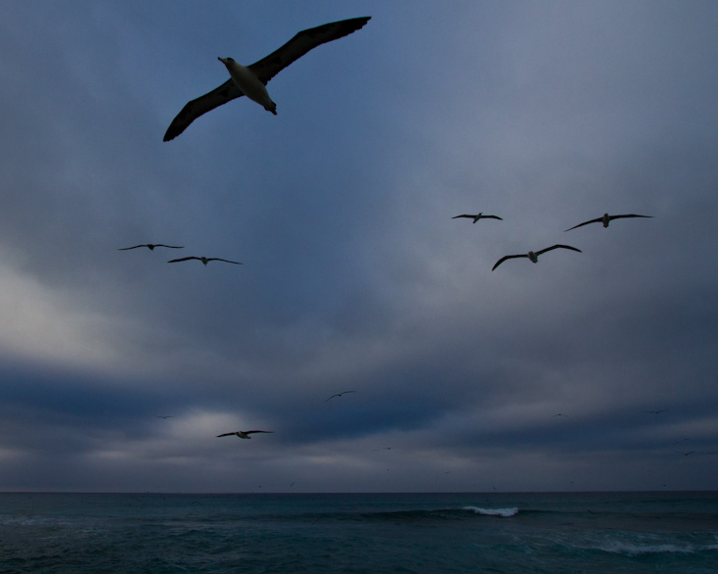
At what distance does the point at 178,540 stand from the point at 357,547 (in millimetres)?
15290

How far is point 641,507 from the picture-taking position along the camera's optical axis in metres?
79.3

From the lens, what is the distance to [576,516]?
2347 inches

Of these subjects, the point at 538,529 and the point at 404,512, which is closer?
the point at 538,529

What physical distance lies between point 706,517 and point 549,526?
2991 cm

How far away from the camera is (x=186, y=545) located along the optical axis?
32.5 m

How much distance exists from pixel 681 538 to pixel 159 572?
1693 inches

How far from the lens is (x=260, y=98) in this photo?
11244 millimetres

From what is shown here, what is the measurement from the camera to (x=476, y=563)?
26109 millimetres

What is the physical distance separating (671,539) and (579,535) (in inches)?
293

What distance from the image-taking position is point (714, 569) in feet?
83.4

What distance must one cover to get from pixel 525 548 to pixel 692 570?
33.3ft

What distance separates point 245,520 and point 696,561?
4778cm

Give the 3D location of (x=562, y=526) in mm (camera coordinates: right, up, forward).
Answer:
(22657, -26373, 46854)

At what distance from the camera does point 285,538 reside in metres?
36.9

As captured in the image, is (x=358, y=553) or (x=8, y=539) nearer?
(x=358, y=553)

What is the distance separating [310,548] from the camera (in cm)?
3122

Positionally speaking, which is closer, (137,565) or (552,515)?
(137,565)

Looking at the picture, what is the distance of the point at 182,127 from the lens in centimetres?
1213

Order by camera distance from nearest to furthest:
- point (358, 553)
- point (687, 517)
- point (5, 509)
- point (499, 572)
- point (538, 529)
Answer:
point (499, 572) < point (358, 553) < point (538, 529) < point (687, 517) < point (5, 509)

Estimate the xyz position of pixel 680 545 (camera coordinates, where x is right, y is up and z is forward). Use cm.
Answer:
(2600, -2071, 3410)

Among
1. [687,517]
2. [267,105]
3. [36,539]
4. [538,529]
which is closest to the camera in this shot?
[267,105]

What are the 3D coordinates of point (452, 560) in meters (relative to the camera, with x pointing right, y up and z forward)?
(5.93, -17.24, 26.88)
